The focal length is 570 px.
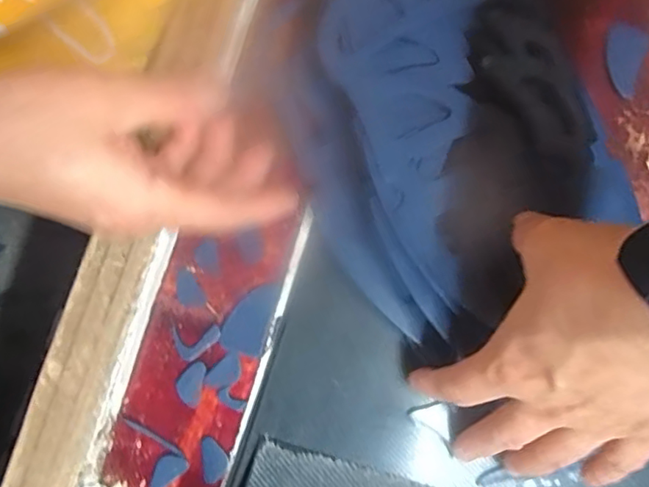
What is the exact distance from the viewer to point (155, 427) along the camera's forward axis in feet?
0.940

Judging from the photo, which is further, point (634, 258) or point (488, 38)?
point (488, 38)

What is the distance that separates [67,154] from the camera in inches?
8.06

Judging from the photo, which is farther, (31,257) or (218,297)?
(31,257)

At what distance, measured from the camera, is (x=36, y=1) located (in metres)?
0.213

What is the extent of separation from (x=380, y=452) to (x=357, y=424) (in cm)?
1.7

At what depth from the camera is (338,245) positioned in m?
0.289

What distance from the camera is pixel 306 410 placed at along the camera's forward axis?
285 millimetres

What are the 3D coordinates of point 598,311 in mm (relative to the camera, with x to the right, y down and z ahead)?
(84, 21, 174)

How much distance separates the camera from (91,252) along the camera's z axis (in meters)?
0.275

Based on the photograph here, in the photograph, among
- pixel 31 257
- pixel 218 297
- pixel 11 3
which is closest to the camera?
pixel 11 3

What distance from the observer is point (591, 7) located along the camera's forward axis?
0.330 m

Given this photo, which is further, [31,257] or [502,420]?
[31,257]

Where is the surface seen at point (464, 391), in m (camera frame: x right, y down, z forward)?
(0.059, 0.062, 0.237)

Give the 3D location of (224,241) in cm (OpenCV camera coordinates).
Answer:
(-5.3, -0.1, 29.7)

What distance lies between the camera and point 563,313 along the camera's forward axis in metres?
0.187

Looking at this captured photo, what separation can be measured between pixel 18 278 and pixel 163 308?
3.597ft

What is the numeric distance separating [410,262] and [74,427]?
17.5 centimetres

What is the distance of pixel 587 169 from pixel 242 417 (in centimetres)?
20.6

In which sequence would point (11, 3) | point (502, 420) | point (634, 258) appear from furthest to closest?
point (502, 420) > point (11, 3) > point (634, 258)

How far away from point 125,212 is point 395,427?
6.60 inches

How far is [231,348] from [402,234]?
0.108 m

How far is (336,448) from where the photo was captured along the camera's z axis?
280mm
